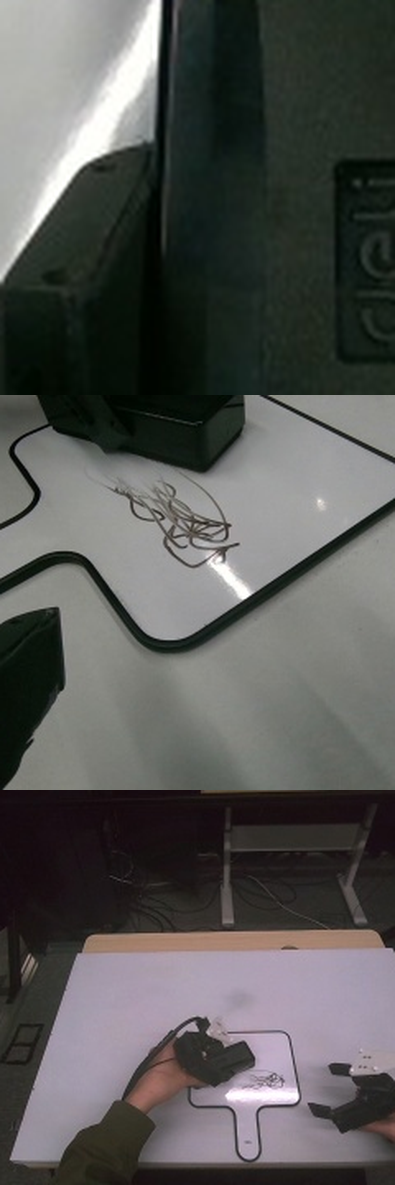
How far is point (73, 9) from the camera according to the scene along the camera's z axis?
0.431 ft

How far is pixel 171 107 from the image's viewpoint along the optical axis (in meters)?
0.082

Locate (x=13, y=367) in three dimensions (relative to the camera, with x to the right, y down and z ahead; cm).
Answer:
(-1.4, 1.3, 6.8)

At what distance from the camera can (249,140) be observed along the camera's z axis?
8.0 cm

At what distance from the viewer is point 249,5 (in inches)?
3.29

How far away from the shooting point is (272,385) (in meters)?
0.075

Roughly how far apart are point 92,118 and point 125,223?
0.052 metres

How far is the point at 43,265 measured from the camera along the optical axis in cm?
7.2

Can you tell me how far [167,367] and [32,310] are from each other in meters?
0.015

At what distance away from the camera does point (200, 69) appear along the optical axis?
8.3cm

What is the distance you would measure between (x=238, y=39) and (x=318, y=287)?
0.087 feet

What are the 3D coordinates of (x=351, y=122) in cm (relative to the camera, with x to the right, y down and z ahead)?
(1.5, -0.7, 8.0)

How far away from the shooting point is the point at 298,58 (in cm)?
8.2

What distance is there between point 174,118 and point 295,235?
0.055ft

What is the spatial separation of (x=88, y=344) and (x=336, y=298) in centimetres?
2.3

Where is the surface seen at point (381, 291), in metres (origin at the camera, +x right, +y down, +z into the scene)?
(0.017, 0.009, 0.076)

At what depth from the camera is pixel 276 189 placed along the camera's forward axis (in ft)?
0.259

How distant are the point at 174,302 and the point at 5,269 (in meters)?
0.052
